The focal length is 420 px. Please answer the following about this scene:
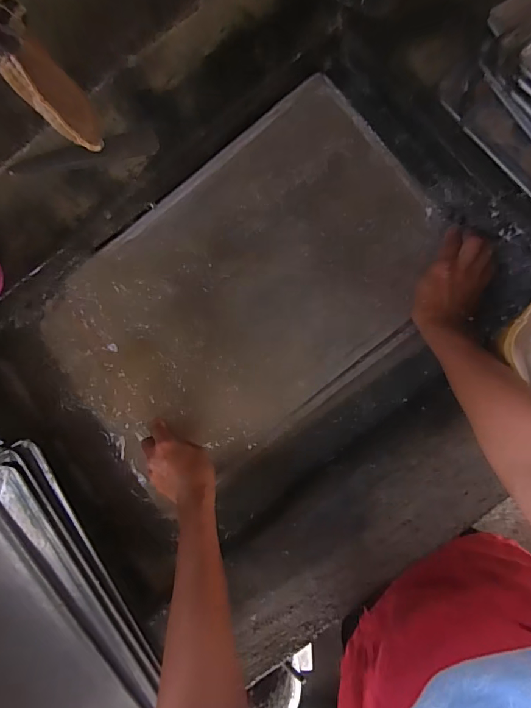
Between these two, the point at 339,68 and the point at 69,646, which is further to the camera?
the point at 339,68

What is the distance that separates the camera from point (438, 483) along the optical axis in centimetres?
47.1

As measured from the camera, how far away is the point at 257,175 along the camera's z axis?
1.822 feet

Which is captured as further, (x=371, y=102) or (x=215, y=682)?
(x=371, y=102)

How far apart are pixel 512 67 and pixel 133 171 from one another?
436 millimetres

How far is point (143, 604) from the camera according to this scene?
0.509 meters

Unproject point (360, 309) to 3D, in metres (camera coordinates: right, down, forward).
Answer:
(0.124, -0.058, 0.544)

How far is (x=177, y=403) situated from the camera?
549 mm

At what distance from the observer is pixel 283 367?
1.803 ft

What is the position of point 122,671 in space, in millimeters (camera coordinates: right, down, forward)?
(-163, 362, 477)

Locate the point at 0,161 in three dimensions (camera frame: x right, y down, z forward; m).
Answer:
(-0.339, -0.247, 0.536)

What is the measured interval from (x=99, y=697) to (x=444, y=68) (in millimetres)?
826

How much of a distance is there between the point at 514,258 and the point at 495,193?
0.079 m

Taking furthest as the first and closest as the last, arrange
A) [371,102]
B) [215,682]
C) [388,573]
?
[371,102]
[388,573]
[215,682]

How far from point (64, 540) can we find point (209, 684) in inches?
9.91

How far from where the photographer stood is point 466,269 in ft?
1.604

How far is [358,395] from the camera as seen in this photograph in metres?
0.537

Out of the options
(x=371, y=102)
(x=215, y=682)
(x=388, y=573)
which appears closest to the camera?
(x=215, y=682)

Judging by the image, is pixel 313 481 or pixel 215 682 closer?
pixel 215 682

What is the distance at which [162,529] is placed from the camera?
548mm

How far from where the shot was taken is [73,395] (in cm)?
57.2

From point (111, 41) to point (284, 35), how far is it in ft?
0.682

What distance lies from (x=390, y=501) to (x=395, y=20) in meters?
0.568
